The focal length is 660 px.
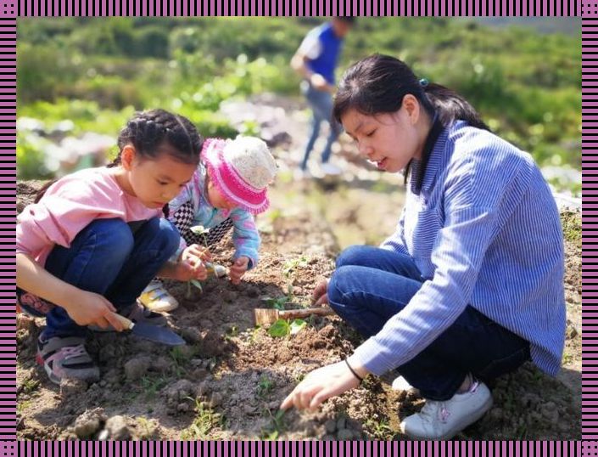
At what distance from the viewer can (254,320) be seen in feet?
8.88

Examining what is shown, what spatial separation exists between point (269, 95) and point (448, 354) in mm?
5891

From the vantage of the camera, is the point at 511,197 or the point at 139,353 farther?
the point at 139,353

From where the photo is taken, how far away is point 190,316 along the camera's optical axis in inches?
108

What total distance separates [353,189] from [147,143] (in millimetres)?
3608

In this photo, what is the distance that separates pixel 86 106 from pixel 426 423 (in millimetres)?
5637

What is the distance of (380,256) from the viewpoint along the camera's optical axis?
2533 mm

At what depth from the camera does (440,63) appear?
907cm

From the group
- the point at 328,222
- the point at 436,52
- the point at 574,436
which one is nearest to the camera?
the point at 574,436

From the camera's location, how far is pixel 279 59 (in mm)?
8477

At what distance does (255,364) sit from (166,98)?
16.7 feet

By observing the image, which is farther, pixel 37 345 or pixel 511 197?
pixel 37 345

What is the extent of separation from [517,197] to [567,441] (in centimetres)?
85

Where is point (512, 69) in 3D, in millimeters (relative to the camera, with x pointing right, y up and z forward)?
(2980, 2218, 9219)

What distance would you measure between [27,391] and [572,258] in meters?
2.51

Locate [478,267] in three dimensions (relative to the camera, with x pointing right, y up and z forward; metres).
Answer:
(0.52, -0.11, 1.89)

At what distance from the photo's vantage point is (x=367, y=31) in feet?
35.4

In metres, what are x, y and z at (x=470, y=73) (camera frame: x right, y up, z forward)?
(2.10, 1.90, 8.12)

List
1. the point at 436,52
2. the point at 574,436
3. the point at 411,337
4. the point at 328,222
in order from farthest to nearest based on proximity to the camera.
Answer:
the point at 436,52 > the point at 328,222 > the point at 574,436 > the point at 411,337

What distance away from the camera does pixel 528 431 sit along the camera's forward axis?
225 centimetres

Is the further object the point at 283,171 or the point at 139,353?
the point at 283,171

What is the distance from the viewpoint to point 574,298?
3072 millimetres

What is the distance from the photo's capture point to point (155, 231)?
8.03 feet
